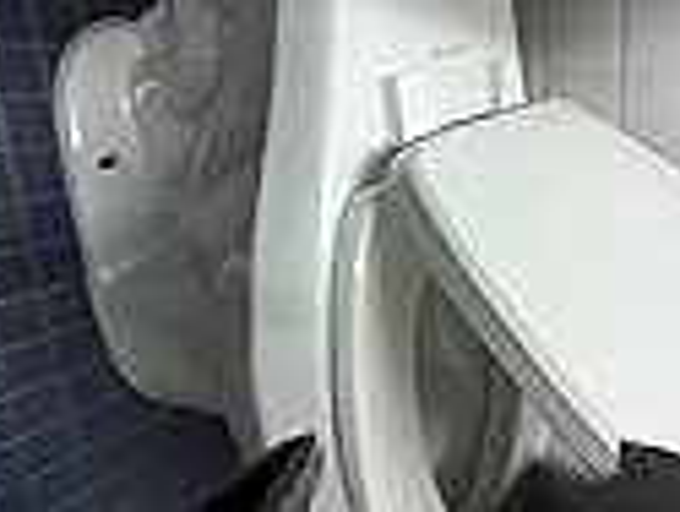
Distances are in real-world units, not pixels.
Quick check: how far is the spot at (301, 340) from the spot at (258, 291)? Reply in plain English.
Around 40 millimetres.

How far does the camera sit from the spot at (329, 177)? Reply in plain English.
The depth is 287 millimetres.

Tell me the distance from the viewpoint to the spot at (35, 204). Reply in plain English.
Approximately 561 millimetres.

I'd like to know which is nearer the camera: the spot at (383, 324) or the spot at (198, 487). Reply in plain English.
The spot at (383, 324), it seems.

